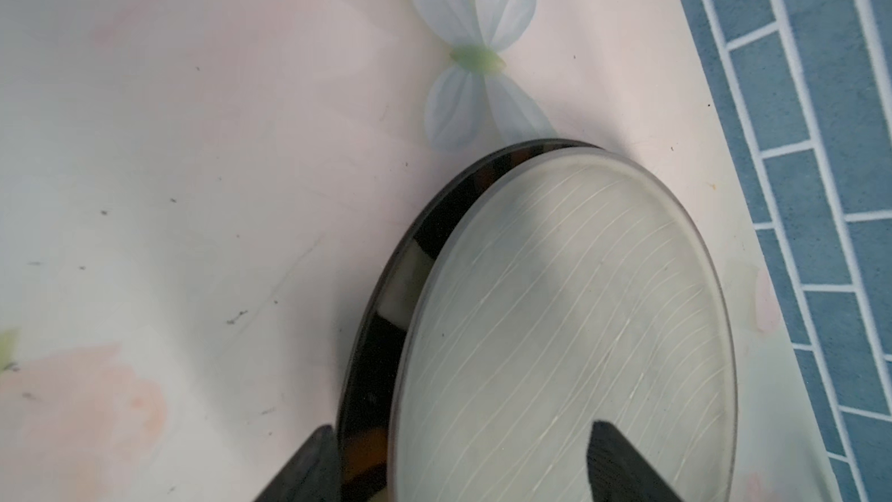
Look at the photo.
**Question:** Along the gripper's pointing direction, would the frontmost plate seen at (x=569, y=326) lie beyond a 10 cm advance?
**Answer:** No

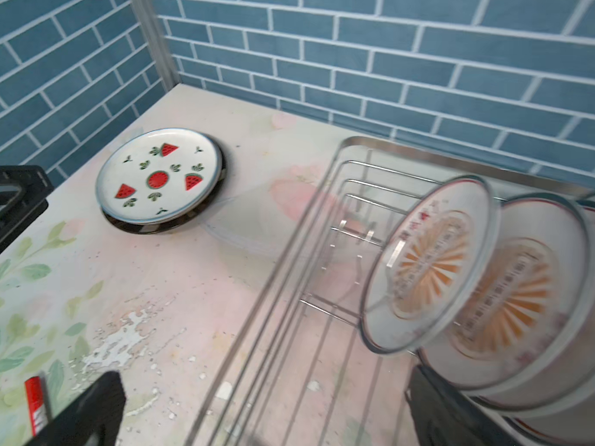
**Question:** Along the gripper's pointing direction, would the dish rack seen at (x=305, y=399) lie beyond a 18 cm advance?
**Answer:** No

